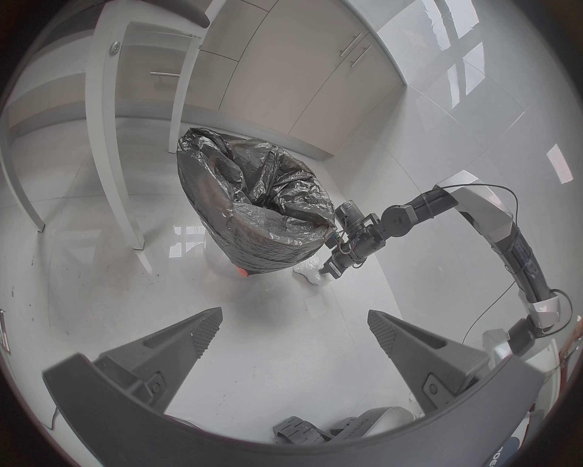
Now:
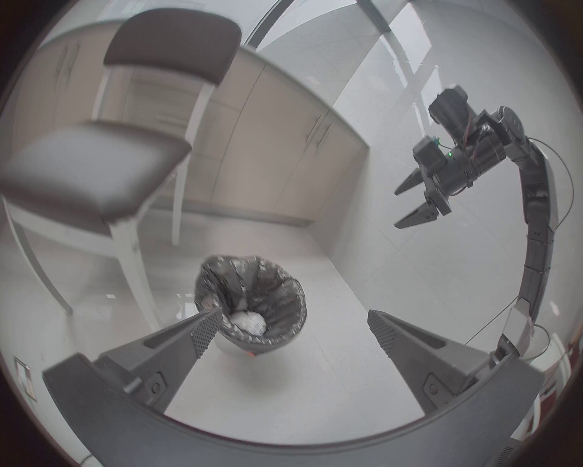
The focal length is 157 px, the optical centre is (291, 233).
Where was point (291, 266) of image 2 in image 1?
hidden
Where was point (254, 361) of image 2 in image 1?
[251, 287]
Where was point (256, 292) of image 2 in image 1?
[266, 191]
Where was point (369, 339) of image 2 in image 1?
[377, 289]
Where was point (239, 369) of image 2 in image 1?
[231, 297]
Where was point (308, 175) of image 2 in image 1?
[335, 97]
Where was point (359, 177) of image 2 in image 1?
[390, 114]
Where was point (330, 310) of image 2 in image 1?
hidden
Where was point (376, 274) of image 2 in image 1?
hidden
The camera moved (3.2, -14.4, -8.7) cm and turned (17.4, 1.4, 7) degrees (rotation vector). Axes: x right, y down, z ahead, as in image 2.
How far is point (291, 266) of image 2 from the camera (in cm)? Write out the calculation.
Match in image 1: hidden, so can't triangulate
Depth by eye ≈ 86.2 cm
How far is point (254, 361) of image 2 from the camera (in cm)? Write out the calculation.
Match in image 1: (251, 287)
Lens distortion: too large to triangulate
Depth by eye ≈ 40.8 cm
